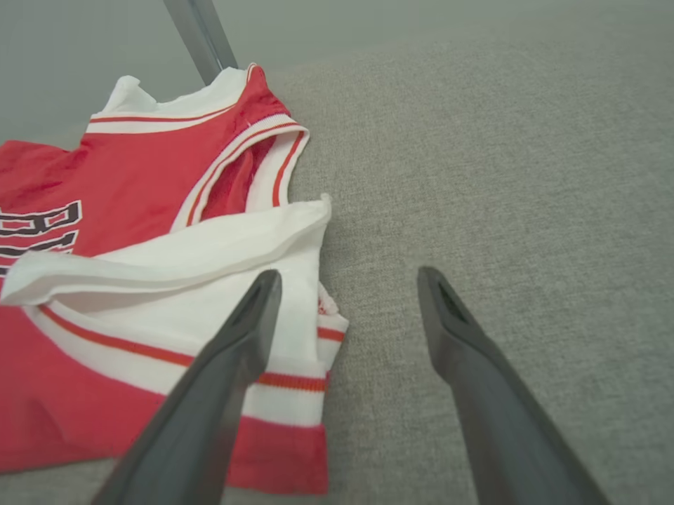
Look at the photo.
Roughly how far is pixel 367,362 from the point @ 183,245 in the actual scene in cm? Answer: 9.2
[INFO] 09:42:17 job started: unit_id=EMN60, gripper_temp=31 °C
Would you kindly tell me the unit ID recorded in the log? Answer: EMN60
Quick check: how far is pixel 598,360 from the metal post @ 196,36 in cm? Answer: 71.8
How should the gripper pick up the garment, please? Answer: Pinch a raised fold and lift gently.
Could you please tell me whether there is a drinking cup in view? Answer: No, there is no drinking cup in view.
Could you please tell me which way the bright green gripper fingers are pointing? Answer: The fingers are dark grey, not green; they point away from the camera.
